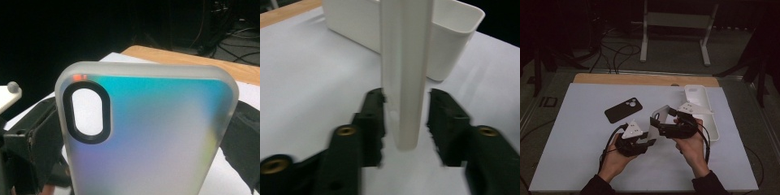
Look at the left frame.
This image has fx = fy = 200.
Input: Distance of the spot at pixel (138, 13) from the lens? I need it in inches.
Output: Its depth is about 57.6 in.
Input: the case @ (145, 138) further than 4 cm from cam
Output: yes
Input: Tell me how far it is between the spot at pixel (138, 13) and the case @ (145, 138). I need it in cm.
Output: approx 152.6 cm
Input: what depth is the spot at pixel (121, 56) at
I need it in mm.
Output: Around 600 mm.
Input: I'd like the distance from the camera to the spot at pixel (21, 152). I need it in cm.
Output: Somewhere near 6.3 cm.
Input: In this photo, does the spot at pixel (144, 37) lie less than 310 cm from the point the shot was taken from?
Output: yes
